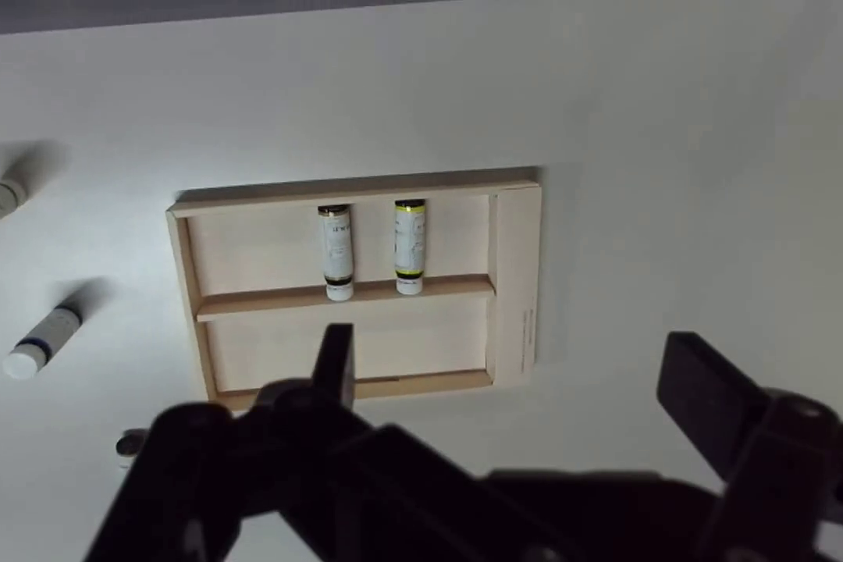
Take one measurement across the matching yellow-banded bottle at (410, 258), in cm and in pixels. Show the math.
True size: about 8.0 cm
Opposite edges: (410, 200), (410, 295)
Size in the image = 295 - 200 = 95 px
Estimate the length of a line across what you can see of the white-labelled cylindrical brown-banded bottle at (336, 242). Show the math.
True size: about 8.1 cm
Opposite edges: (333, 205), (342, 301)
Size in the image = sqrt((342 - 333)^2 + (301 - 205)^2) = 96 px
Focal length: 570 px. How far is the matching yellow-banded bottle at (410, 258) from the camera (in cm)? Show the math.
Depth = focal length * true size / size in the image = 570 * 8.0 / 95 = 48.0 cm
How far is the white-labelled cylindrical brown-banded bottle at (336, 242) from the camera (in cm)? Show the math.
Depth = focal length * true size / size in the image = 570 * 8.1 / 96 = 48.1 cm
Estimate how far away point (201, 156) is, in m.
0.43
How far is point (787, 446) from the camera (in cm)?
9.6
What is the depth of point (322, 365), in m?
0.13
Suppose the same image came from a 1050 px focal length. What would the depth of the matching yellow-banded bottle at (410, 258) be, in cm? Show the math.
Depth = focal length * true size / size in the image = 1050 * 8.0 / 95 = 88.4 cm
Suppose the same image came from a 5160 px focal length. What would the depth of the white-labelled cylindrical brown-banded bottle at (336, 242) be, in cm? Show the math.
Depth = focal length * true size / size in the image = 5160 * 8.1 / 96 = 435.4 cm
